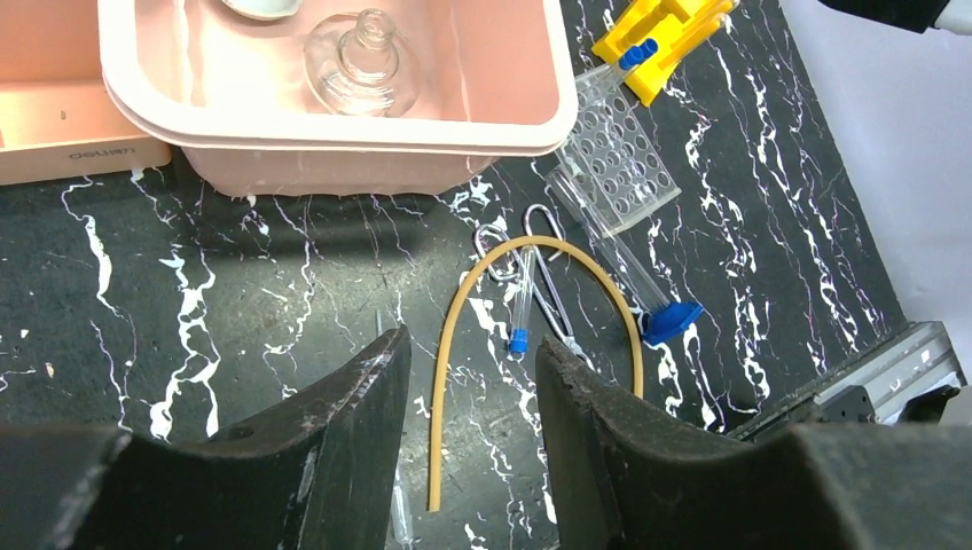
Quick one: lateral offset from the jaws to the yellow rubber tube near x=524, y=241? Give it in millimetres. Close to 38 mm right.
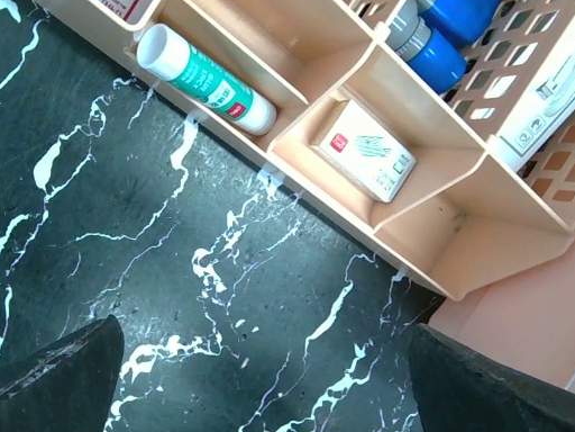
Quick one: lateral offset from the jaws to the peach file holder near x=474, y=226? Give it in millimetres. Close to 144 mm right.
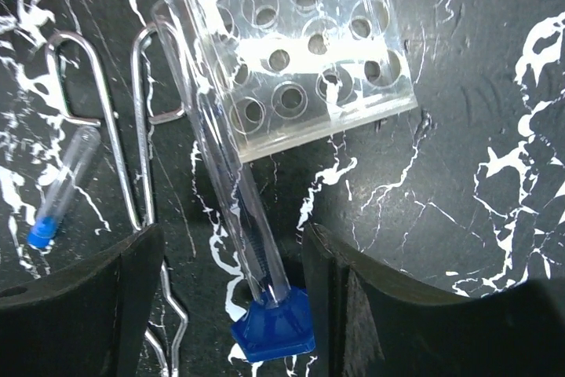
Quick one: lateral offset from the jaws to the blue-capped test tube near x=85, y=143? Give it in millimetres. Close to 85 mm left.
